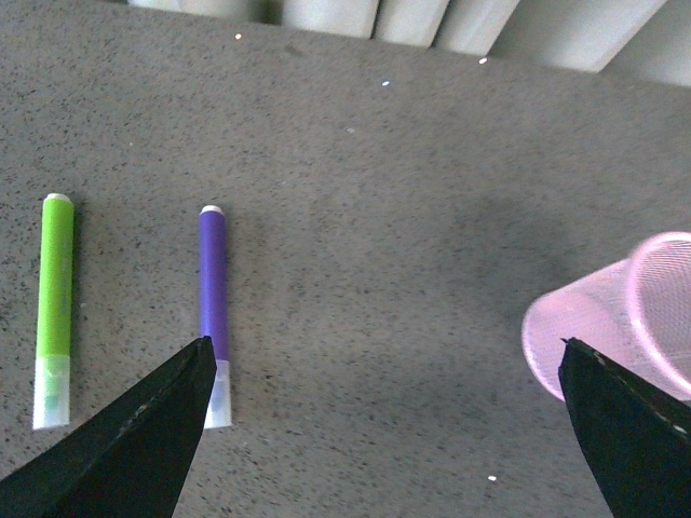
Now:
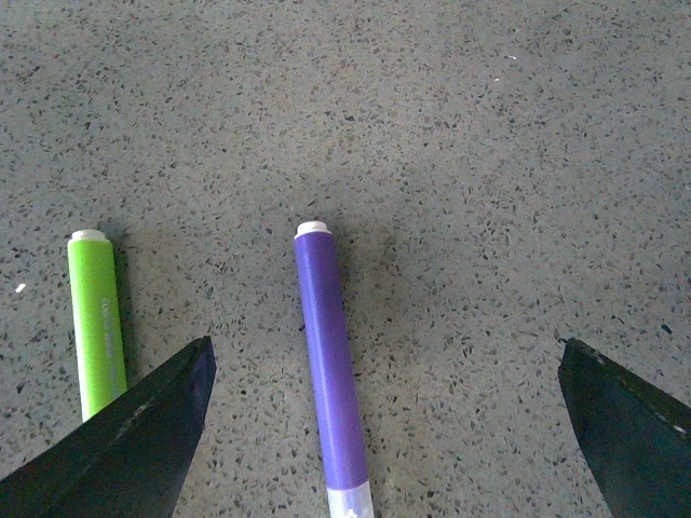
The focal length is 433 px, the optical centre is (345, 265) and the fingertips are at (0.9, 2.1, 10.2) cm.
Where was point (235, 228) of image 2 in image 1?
[161, 207]
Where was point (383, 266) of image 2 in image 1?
[255, 239]
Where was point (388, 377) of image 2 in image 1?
[249, 305]
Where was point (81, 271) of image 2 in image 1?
[51, 217]
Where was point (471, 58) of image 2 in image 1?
[326, 127]
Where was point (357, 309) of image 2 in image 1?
[234, 263]
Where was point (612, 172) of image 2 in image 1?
[401, 201]
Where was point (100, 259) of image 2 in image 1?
[66, 212]
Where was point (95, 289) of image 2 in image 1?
[59, 231]
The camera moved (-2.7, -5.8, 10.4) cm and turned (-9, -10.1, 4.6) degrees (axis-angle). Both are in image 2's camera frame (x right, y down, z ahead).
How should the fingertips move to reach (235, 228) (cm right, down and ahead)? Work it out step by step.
Match in image 1: (161, 207)
Lens distortion: small
Without the rotation = (161, 207) rotated by (9, 10.1, -4.6) degrees = (235, 153)
Disparity in y = 153 − 228 = -75 px
Pixels from centre = 153 − 265 = -112 px
Depth = (focal length × move down − pixels from centre × move ahead) ÷ disparity = (433 × (-5.8) − (-112) × 10.4) ÷ (-75) = (-2511.4 − (-1164.8)) ÷ (-75) = -1346.6 ÷ (-75) = 18.0 cm
Right of the camera = (x − centre x) × depth ÷ focal length = (235 − 345) × 18.0 ÷ 433 = -4.6 cm
Down from the camera = (y − centre y) × depth ÷ focal length = (228 − 265) × 18.0 ÷ 433 = -1.5 cm
From the fingertips = (right, down, depth) − fingertips = (-4.6, -1.5, 18.0) − (0.9, 2.1, 10.2) = (-5.5, -3.6, 7.8) cm
Between the fingers? no
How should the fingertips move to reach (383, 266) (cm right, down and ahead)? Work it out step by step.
Match in image 1: (255, 239)
Lens distortion: small
Without the rotation = (255, 239) rotated by (9, 10.1, -4.6) degrees = (327, 175)
Disparity in y = 175 − 266 = -91 px
Pixels from centre = 175 − 265 = -90 px
Depth = (focal length × move down − pixels from centre × move ahead) ÷ disparity = (433 × (-5.8) − (-90) × 10.4) ÷ (-91) = (-2511.4 − (-936)) ÷ (-91) = -1575.4 ÷ (-91) = 17.3 cm
Right of the camera = (x − centre x) × depth ÷ focal length = (383 − 345) × 17.3 ÷ 433 = 1.5 cm
Down from the camera = (y − centre y) × depth ÷ focal length = (266 − 265) × 17.3 ÷ 433 = 0.0 cm
From the fingertips = (right, down, depth) − fingertips = (1.5, 0.0, 17.3) − (0.9, 2.1, 10.2) = (0.6, -2.1, 7.1) cm
Between the fingers? no
